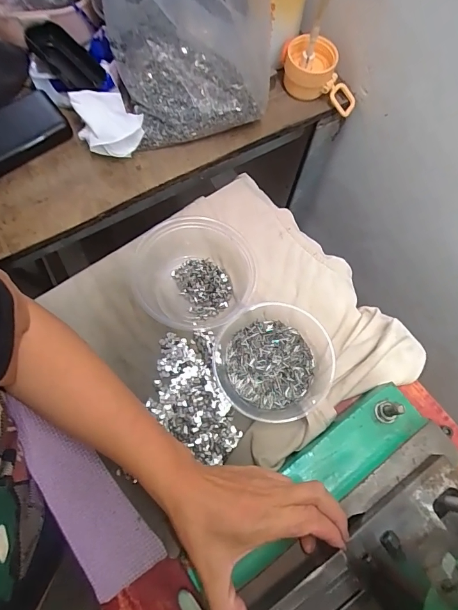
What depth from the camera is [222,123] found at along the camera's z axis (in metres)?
0.482

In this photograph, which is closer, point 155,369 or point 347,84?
point 155,369

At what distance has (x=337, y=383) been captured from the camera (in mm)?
414

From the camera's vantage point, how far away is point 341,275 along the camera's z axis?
0.482 m

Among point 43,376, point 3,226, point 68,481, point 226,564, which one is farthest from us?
point 3,226

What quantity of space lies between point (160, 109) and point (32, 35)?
0.724ft

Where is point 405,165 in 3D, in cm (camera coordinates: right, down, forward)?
(25.9, -20.5, 56.2)

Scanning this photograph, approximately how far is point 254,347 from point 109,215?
247 millimetres

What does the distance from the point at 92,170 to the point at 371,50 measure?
0.378 metres

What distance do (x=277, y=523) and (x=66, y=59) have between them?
0.617 metres

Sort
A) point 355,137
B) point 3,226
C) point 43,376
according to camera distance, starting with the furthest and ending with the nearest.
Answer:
1. point 355,137
2. point 3,226
3. point 43,376

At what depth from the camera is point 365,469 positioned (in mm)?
353

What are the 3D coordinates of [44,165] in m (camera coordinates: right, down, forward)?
(-0.234, -0.176, 0.485)

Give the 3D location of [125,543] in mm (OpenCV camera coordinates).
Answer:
(-101, 232, 372)

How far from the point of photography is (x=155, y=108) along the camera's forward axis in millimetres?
468

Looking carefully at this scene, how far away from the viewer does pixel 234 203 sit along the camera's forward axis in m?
0.508

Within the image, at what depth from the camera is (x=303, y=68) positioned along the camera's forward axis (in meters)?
0.504

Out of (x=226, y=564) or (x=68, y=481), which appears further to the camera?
(x=68, y=481)

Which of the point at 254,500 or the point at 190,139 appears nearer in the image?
the point at 254,500

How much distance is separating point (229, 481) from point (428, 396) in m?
0.262

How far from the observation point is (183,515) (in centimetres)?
29.2

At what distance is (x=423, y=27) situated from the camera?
1.367 ft

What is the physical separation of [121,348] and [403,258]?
19.06 inches
